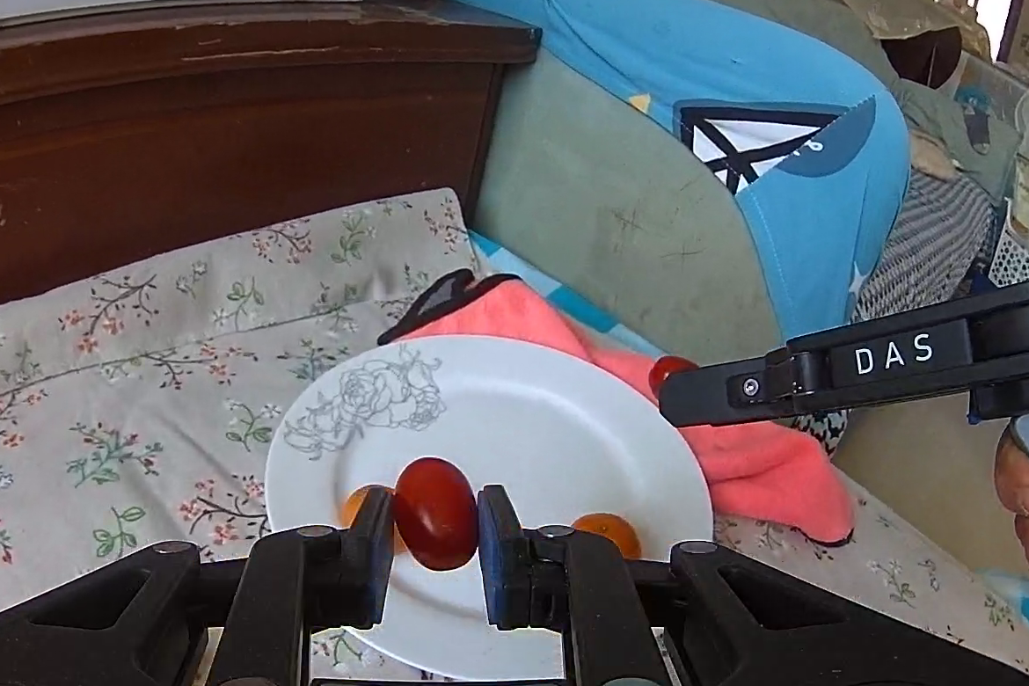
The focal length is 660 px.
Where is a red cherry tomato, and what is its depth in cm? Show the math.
Pixel: (433, 508)
Edge pixels: (435, 458), (435, 569)
Size in the image = 569 - 458 = 111 px
Real size: about 2.5 cm
Distance = focal length * real size / size in the image = 660 * 2.5 / 111 = 14.9 cm
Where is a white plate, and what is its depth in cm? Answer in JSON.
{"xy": [536, 421], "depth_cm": 33.7}
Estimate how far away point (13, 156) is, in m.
0.284
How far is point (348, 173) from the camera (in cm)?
44.5
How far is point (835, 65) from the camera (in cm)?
32.1
